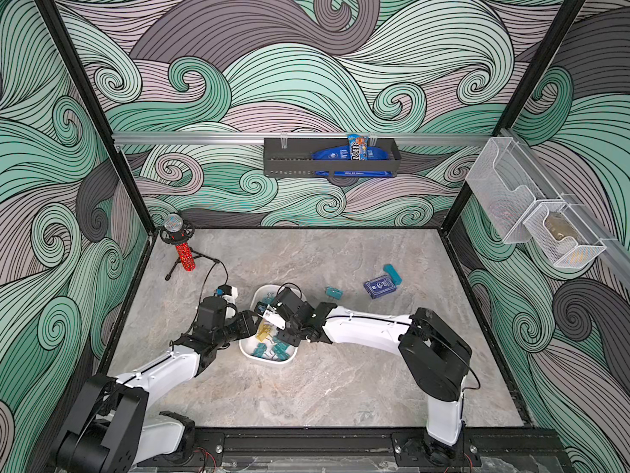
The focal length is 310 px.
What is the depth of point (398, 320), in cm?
53.9
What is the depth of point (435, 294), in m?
1.042
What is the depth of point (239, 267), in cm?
111.6
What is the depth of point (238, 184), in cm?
113.3
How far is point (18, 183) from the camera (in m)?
0.659
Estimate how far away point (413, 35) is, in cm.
78.4
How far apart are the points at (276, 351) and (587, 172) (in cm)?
85.9
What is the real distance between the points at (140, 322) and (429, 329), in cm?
83.1
